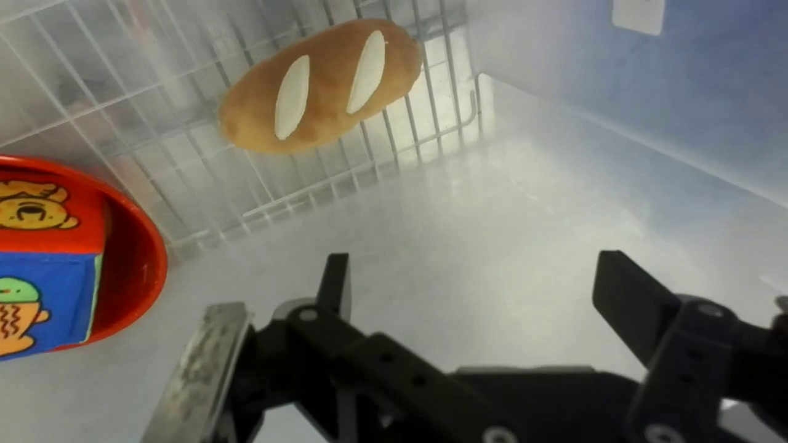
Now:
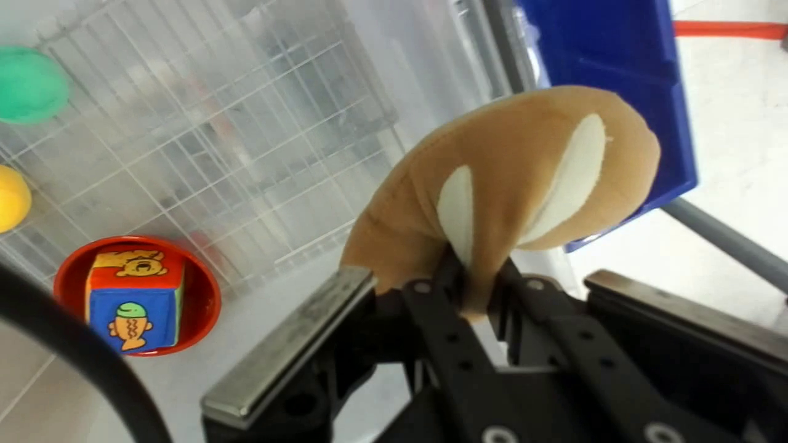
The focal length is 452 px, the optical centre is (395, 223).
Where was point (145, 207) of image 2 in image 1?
[31, 106]
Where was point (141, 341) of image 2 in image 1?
[27, 340]
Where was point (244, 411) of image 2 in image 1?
on the gripper
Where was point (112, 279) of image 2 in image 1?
out of view
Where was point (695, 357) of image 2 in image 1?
on the gripper
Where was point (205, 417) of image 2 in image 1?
on the gripper
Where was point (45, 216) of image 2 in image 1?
out of view
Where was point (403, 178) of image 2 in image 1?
moved
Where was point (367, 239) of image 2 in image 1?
moved
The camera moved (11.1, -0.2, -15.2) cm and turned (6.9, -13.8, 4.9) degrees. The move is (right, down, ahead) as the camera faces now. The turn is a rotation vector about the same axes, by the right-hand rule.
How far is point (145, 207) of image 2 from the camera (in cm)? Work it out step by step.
In image 1: (31, 106)
Lens distortion: small
Without the rotation = (31, 106) rotated by (-6.9, 13.8, -4.9) degrees = (183, 197)
Shift in x = 183 − 145 = 38 px
Pixels from centre = 183 − 395 = -212 px
Depth = (focal length × move right − pixels from centre × move ahead) / shift = (452 × 11.1 − (-212) × (-15.2)) / 38 = (5017.2 − 3222.4) / 38 = 1794.8 / 38 = 47.2 cm
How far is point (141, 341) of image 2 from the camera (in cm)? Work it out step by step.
In image 1: (27, 340)
Lens distortion: small
Without the rotation = (27, 340) rotated by (-6.9, 13.8, -4.9) degrees = (182, 403)
Shift in y = 403 − 341 = 62 px
Pixels from centre = 403 − 223 = 180 px
Depth = (focal length × move down − pixels from centre × move ahead) / shift = (452 × (-0.2) − 180 × (-15.2)) / 62 = (-90.4 − (-2736)) / 62 = 2645.6 / 62 = 42.7 cm
